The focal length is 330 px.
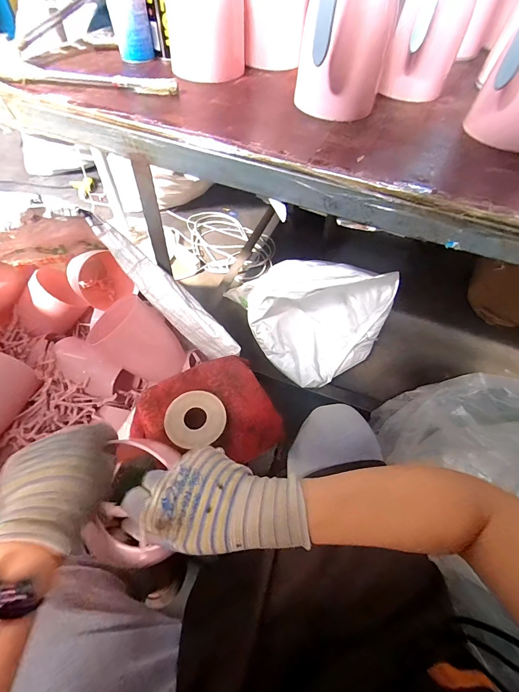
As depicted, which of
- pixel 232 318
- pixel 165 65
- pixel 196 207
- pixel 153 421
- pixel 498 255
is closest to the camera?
pixel 498 255

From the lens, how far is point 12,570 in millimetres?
216

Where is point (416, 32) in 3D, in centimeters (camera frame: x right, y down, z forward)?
(25.4, -50.8, 52.8)

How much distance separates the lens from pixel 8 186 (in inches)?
64.26

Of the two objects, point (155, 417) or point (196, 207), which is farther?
point (196, 207)

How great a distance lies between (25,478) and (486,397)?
0.805 meters

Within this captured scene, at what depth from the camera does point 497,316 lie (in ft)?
4.003

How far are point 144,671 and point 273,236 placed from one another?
1487mm

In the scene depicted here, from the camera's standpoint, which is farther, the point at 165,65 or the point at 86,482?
the point at 165,65

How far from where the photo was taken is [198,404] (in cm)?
54.3

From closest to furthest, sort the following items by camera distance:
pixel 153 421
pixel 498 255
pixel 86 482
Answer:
pixel 86 482 < pixel 498 255 < pixel 153 421

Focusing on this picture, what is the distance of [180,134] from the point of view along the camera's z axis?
496 mm

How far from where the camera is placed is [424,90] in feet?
1.948

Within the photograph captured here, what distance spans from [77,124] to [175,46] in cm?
24.8

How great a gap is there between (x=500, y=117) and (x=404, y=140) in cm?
35.2

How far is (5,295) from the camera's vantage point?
0.781m

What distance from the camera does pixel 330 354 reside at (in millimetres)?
995

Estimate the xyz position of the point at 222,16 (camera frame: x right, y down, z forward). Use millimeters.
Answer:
(-63, -564, 557)

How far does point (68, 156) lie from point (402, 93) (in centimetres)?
167.1

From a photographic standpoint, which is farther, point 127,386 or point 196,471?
point 127,386

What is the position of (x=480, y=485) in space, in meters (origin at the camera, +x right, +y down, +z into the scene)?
(0.204, 0.129, 0.299)

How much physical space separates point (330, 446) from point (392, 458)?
31.0 cm

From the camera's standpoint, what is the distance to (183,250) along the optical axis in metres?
1.363
